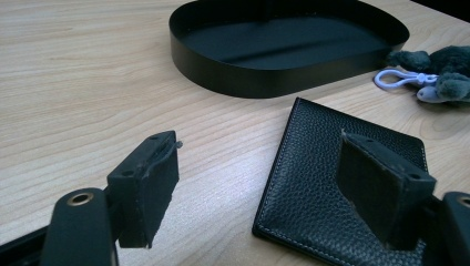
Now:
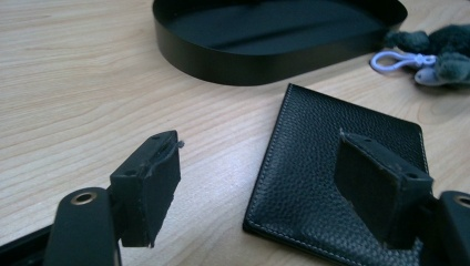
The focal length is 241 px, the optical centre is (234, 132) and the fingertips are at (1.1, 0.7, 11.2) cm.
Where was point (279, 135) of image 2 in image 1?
[288, 146]
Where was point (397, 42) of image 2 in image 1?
[399, 61]
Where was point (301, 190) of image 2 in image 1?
[308, 198]
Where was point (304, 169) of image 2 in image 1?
[311, 178]
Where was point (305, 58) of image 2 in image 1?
[312, 73]
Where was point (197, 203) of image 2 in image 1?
[209, 207]
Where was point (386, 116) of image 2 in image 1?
[389, 131]
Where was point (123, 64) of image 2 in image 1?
[140, 75]
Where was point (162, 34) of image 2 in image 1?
[176, 48]
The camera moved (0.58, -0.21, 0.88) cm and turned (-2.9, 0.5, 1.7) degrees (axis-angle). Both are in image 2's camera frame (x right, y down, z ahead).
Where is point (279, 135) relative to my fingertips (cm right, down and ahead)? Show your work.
In image 1: (288, 146)
Lens distortion: small
Without the rotation = (288, 146) rotated by (2.9, -0.5, -1.7) degrees = (286, 132)
Shift in x = 286 - 279 = 7 px, too small to triangulate
Estimated depth ≈ 15.0 cm
Right of the camera = (x - centre x) × depth / focal length = (279 - 234) × 15.0 / 241 = 2.8 cm
Down from the camera = (y - centre y) × depth / focal length = (135 - 132) × 15.0 / 241 = 0.2 cm
Offset = (right, down, depth) - fingertips = (2.8, 0.2, 15.0) - (1.1, 0.7, 11.2) = (1.7, -0.5, 3.8) cm
Between the fingers? no
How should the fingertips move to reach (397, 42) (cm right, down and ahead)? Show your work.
In image 1: (399, 61)
Lens distortion: small
Without the rotation = (399, 61) rotated by (2.9, -0.5, -1.7) degrees = (396, 43)
Shift in x = 396 - 397 = -1 px, too small to triangulate
Estimated depth ≈ 24.2 cm
Right of the camera ≈ 16.6 cm
Down from the camera ≈ -9.2 cm
Offset = (right, down, depth) - fingertips = (16.6, -9.2, 24.2) - (1.1, 0.7, 11.2) = (15.5, -9.9, 13.0) cm
Between the fingers? no
